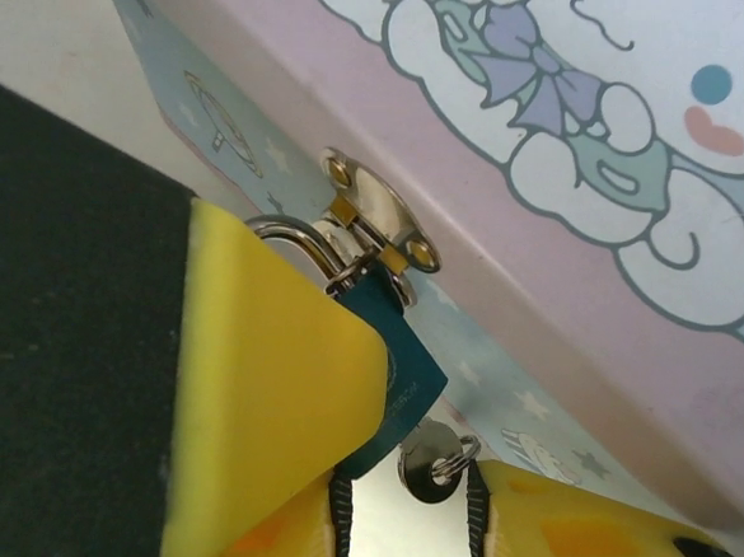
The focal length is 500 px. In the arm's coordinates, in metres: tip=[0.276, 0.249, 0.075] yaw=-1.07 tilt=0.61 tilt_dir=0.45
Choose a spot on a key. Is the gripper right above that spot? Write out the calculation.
Key: pixel (430, 464)
Spot straight below the gripper: (411, 484)
Gap right in the image ≈ 0.003 m
Gap up in the image ≈ 0.004 m
Image right, in the arm's axes = (cos(yaw), sin(yaw)) = (cos(-1.07), sin(-1.07)) = (0.480, -0.877)
Image up, in the arm's axes = (-sin(yaw), cos(yaw)) = (0.877, 0.480)
Move = gap right × image right + gap up × image up = 0.003 × (0.480, -0.877) + 0.004 × (0.877, 0.480) = (0.005, -0.001) m
Target = tip + move = (0.276, 0.249) + (0.005, -0.001) = (0.281, 0.248) m
Distance to move = √(0.005² + (-0.001)²) = 0.005 m
Lined up (within 0.02 m)? 0.005 < 0.02, so yes
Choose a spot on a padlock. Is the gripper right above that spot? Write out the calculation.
Padlock: pixel (407, 369)
Spot straight below the gripper: (411, 484)
Gap right in the image ≈ -0.001 m
Gap up in the image ≈ 0.021 m
Image right, in the arm's axes = (cos(yaw), sin(yaw)) = (cos(-1.07), sin(-1.07)) = (0.480, -0.877)
Image up, in the arm's axes = (-sin(yaw), cos(yaw)) = (0.877, 0.480)
Move = gap right × image right + gap up × image up = -0.001 × (0.480, -0.877) + 0.021 × (0.877, 0.480) = (0.018, 0.011) m
Target = tip + move = (0.276, 0.249) + (0.018, 0.011) = (0.294, 0.260) m
Distance to move = √(0.018² + 0.011²) = 0.021 m
Lined up (within 0.02 m)? 0.021 ≥ 0.02, so no
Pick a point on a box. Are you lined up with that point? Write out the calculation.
Box: pixel (572, 254)
Spot straight below the gripper: (411, 484)
Gap right in the image ≈ 0.018 m
Gap up in the image ≈ 0.035 m
Image right, in the arm's axes = (cos(yaw), sin(yaw)) = (cos(-1.07), sin(-1.07)) = (0.480, -0.877)
Image up, in the arm's axes = (-sin(yaw), cos(yaw)) = (0.877, 0.480)
Move = gap right × image right + gap up × image up = 0.018 × (0.480, -0.877) + 0.035 × (0.877, 0.480) = (0.039, 0.001) m
Target = tip + move = (0.276, 0.249) + (0.039, 0.001) = (0.315, 0.250) m
Distance to move = √(0.039² + 0.001²) = 0.039 m
Lined up (within 0.02 m)? 0.039 ≥ 0.02, so no
